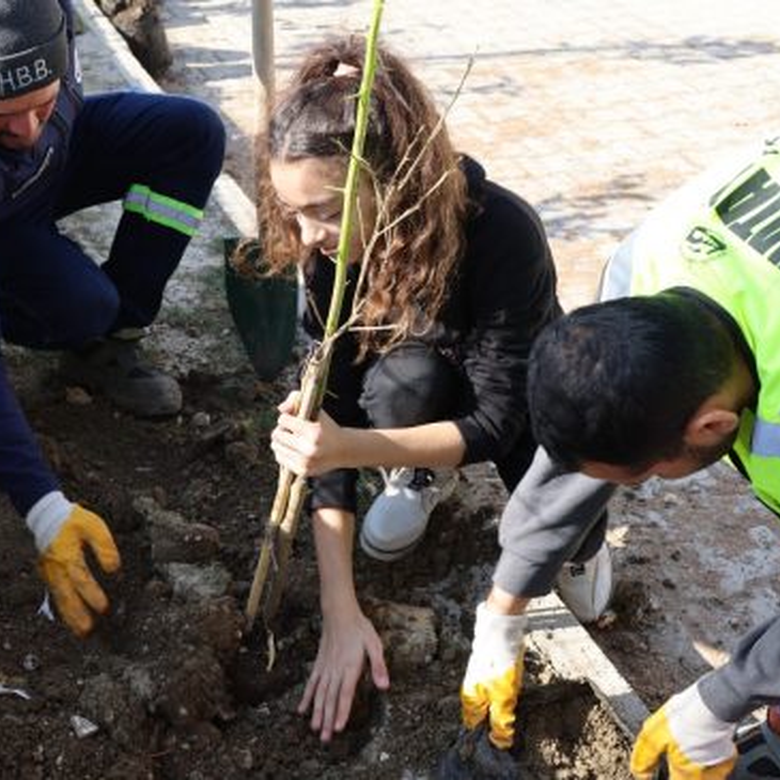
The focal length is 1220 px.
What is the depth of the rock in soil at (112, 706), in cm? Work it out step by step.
Endpoints: (82, 683), (144, 737)
Physical span ≈ 15.0 cm
Span in the image = sqrt((144 - 82)^2 + (737 - 683)^2) = 82 px
Depth = focal length * physical span / span in the image = 1220 * 15.0 / 82 = 223.2 cm
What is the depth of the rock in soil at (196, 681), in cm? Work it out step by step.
Endpoints: (152, 701), (229, 701)
Physical span ≈ 14.4 cm
Span in the image = 229 - 152 = 77 px
Depth = focal length * physical span / span in the image = 1220 * 14.4 / 77 = 228.2 cm
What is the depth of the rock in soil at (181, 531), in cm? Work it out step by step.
Endpoints: (132, 504), (220, 547)
Physical span ≈ 21.1 cm
Span in the image = sqrt((220 - 132)^2 + (547 - 504)^2) = 98 px
Depth = focal length * physical span / span in the image = 1220 * 21.1 / 98 = 262.7 cm
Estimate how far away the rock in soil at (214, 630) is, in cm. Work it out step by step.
Endpoints: (220, 598), (219, 657)
Physical span ≈ 11.4 cm
Span in the image = sqrt((220 - 219)^2 + (657 - 598)^2) = 59 px
Depth = focal length * physical span / span in the image = 1220 * 11.4 / 59 = 235.7 cm
